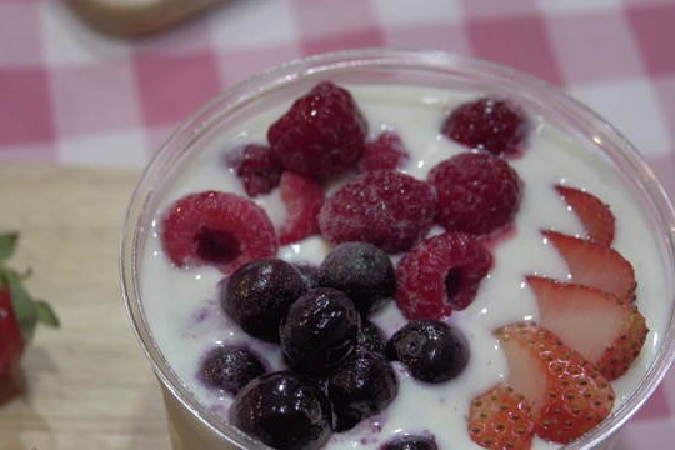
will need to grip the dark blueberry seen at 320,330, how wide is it 1.5 centimetres
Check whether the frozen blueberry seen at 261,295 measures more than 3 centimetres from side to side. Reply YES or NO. NO
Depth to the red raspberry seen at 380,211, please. 29.0 centimetres
